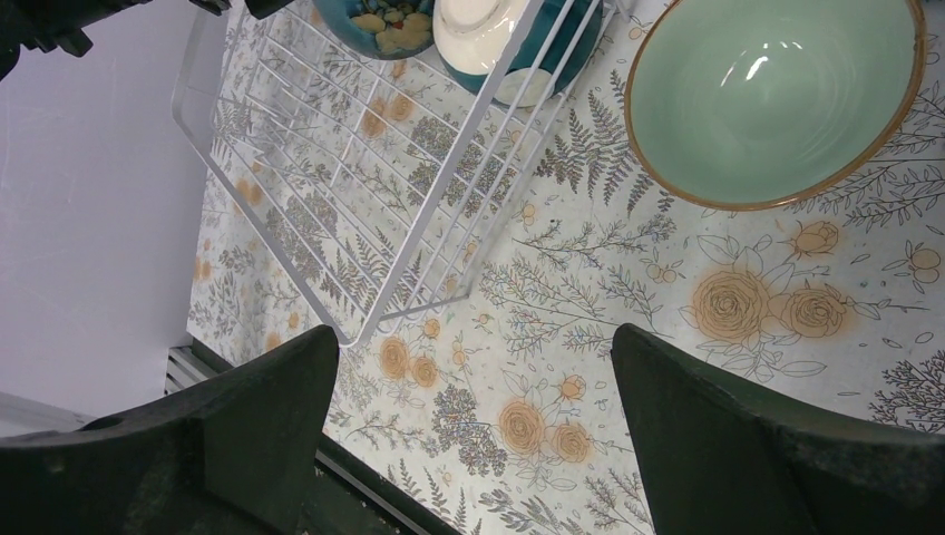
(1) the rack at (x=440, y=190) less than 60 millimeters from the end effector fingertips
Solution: No.
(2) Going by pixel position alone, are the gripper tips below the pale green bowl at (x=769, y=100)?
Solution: Yes.
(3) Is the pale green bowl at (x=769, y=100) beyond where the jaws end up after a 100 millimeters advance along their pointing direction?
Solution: Yes.
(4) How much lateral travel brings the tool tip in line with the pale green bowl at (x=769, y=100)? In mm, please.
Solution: 164 millimeters right.
